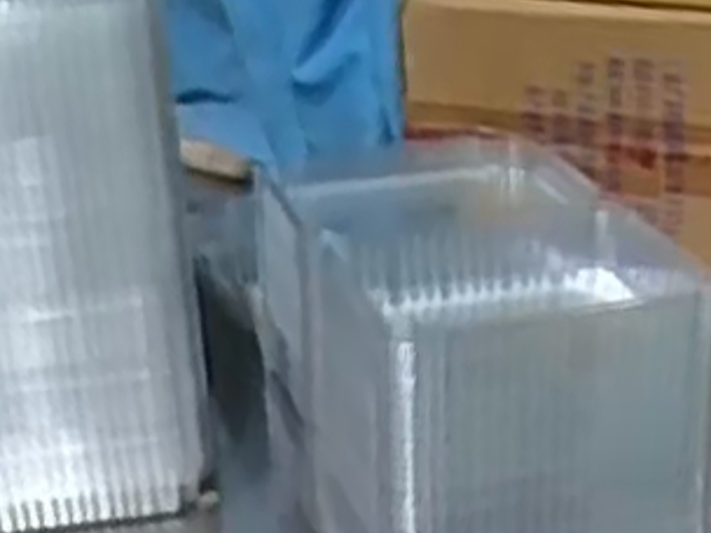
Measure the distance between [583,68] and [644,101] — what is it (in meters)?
0.052

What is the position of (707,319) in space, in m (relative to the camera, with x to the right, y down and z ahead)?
(0.158, 0.024, 0.722)

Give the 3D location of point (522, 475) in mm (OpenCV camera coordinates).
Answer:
(78, 98, 749)

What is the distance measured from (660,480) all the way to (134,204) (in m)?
0.342

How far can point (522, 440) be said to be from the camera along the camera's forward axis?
0.746m

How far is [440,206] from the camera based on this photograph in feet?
3.112

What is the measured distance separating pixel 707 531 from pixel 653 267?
0.468 ft

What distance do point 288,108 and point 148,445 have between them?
21.23 inches

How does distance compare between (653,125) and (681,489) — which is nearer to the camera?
(681,489)

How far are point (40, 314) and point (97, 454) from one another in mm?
101

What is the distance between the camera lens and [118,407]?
947 millimetres

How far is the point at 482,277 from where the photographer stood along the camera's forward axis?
0.859 m

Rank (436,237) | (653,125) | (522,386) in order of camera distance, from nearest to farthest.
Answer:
(522,386) < (436,237) < (653,125)

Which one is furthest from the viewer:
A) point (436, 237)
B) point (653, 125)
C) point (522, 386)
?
point (653, 125)

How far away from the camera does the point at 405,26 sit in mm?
1256

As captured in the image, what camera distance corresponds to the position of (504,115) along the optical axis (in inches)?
47.15

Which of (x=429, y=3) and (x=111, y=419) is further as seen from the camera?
(x=429, y=3)

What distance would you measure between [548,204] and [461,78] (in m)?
0.267

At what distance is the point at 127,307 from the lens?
917mm

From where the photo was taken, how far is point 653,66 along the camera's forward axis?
1125 millimetres

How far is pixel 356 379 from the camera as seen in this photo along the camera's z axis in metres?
0.768

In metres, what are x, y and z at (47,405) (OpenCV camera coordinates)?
(-0.183, 0.083, 0.935)

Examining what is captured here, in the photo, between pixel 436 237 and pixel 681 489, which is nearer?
pixel 681 489
